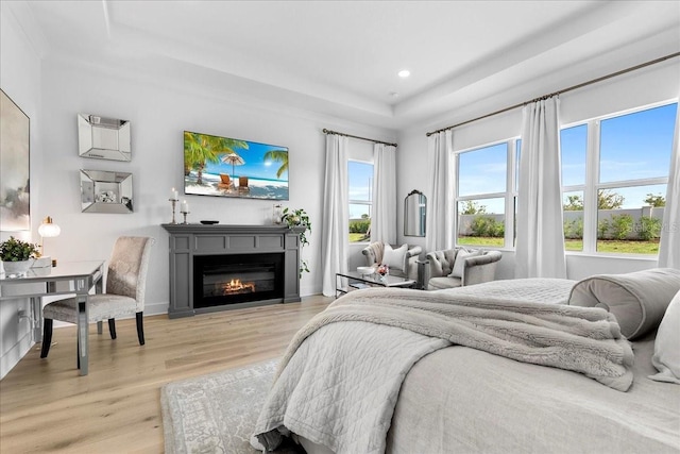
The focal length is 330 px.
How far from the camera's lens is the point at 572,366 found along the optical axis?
845 mm

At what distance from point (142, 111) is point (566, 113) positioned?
16.2ft

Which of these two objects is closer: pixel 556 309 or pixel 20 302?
pixel 556 309

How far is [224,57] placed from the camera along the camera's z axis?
3.69 m

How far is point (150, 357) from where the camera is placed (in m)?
2.63

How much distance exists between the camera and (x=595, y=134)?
357 centimetres

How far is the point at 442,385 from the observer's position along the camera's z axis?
854mm

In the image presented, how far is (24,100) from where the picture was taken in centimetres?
291

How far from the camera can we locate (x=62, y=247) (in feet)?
11.4

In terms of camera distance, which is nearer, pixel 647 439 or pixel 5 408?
pixel 647 439

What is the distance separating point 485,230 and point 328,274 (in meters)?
2.39

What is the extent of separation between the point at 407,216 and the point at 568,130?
8.65ft

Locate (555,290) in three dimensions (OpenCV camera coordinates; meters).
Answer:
(1.15, 0.34, 1.75)

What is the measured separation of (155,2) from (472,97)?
146 inches

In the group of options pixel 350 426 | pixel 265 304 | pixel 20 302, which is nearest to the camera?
pixel 350 426

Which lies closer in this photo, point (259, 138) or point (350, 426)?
point (350, 426)

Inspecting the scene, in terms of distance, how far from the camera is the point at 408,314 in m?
1.16

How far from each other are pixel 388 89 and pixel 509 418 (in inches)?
178

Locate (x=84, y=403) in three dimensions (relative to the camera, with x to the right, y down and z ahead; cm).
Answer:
(-154, 106, 196)

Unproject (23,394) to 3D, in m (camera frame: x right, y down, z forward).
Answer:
(-1.99, 1.06, 2.06)

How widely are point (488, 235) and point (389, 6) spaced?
3.18 meters

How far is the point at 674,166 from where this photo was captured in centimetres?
293

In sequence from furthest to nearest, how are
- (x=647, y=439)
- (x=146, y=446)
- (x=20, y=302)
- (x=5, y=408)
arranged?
1. (x=20, y=302)
2. (x=5, y=408)
3. (x=146, y=446)
4. (x=647, y=439)
